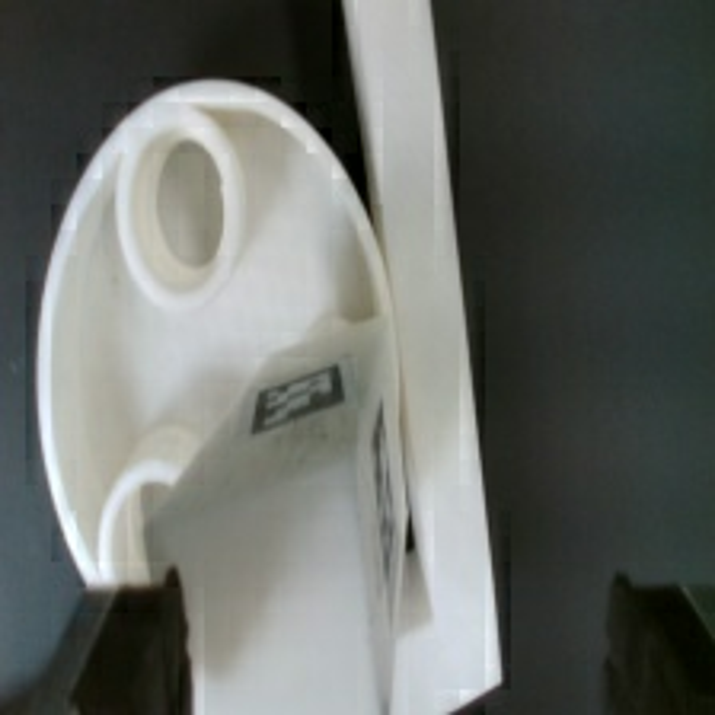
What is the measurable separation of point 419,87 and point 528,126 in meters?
0.05

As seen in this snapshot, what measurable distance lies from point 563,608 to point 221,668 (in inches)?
6.00

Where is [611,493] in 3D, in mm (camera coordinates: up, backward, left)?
(-30, -193, -95)

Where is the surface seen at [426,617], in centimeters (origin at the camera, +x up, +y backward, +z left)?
(-4.8, -16.1, -2.0)

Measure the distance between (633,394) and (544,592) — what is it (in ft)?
0.18

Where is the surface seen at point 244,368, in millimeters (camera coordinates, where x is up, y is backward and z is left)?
(-3, -165, 39)

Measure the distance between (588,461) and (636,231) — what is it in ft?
0.16

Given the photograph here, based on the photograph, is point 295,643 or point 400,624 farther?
point 400,624

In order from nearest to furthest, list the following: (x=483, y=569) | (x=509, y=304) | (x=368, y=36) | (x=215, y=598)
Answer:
(x=215, y=598) < (x=368, y=36) < (x=483, y=569) < (x=509, y=304)

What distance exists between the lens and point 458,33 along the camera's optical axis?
0.17m

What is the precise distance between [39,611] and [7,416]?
0.04m

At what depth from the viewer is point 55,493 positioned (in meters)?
0.14

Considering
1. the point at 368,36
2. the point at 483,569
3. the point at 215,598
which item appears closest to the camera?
the point at 215,598

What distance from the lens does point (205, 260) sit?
160 millimetres

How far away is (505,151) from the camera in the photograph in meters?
0.17

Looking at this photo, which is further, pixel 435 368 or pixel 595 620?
pixel 595 620

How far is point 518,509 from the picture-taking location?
0.622 feet

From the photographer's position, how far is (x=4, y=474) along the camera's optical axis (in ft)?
0.55

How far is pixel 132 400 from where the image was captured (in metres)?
0.16

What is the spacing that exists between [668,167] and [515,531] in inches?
3.60

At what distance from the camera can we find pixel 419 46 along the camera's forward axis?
137 mm

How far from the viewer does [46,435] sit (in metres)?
0.14

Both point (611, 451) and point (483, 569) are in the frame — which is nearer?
point (483, 569)
